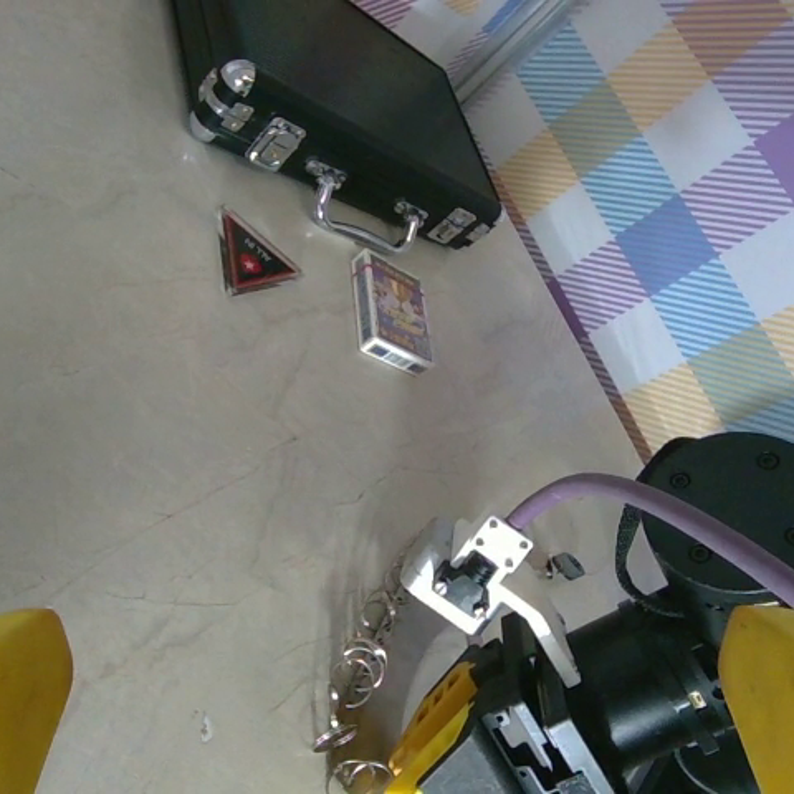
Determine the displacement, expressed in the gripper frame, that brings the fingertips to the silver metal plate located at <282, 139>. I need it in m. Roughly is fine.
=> 0.07 m to the left; 0.04 m up; 0.41 m forward
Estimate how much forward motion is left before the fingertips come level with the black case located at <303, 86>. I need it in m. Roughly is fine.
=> approx. 0.42 m
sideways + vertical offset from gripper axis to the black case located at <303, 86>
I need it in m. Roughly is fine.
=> 0.06 m to the left; 0.07 m up
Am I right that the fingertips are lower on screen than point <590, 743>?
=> no
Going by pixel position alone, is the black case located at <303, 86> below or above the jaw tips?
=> above
